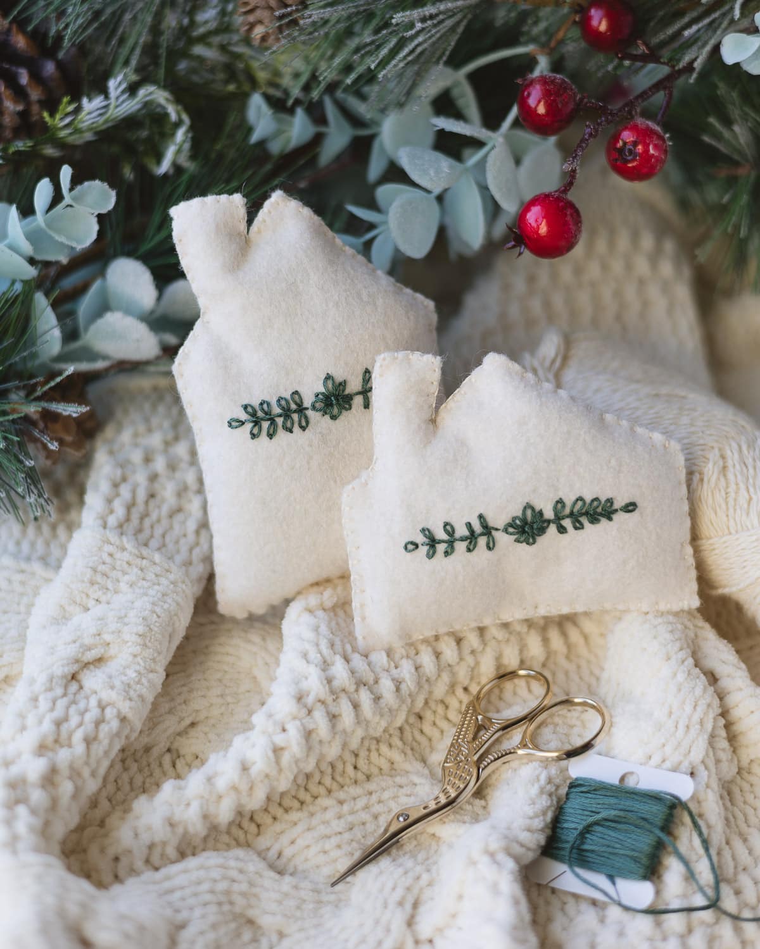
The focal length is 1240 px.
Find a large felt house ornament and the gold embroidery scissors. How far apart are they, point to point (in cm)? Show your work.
Large felt house ornament: at (283, 386), depth ~ 35.1 cm
Gold embroidery scissors: at (481, 760), depth ~ 34.4 cm
Gap in the image plane ~ 11.8 cm
Depth gap = 35.1 - 34.4 = 0.7 cm
Distance = sqrt(gap in the image plane**2 + depth gap**2) = sqrt(11.8**2 + 0.7**2) = 11.8 cm
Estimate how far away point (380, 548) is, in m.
0.343
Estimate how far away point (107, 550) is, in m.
0.370
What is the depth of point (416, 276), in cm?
49.4
